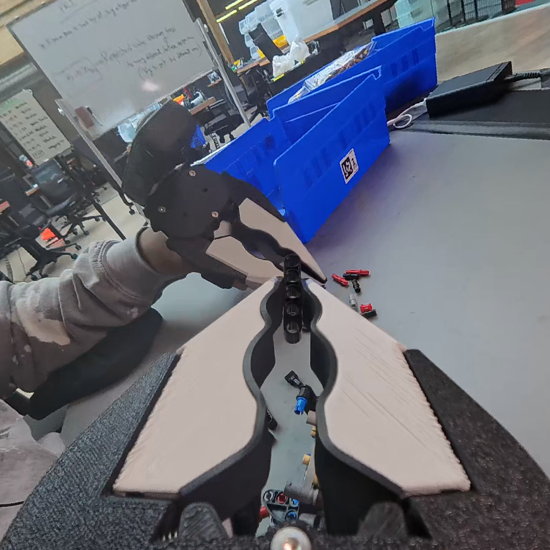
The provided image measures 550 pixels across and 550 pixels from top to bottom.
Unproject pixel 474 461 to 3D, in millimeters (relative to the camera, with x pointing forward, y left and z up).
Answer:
(62, -38, -36)

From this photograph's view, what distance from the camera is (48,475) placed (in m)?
0.06

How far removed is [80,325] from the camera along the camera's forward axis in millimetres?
414

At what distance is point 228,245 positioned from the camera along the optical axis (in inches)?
12.60

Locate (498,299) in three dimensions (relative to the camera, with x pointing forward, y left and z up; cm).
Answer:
(23.6, -15.3, -1.9)

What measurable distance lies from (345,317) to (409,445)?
47mm

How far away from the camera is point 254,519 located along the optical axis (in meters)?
0.19

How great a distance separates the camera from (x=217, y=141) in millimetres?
4347

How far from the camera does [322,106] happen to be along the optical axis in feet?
2.03

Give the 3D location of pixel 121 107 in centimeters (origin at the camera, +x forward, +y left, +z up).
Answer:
(235.6, 90.3, 96.9)

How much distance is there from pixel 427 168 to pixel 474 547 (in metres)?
0.46

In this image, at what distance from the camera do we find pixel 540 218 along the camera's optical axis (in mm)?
282

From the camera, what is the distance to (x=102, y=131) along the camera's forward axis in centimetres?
236.0

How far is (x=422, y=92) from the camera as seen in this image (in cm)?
71.6
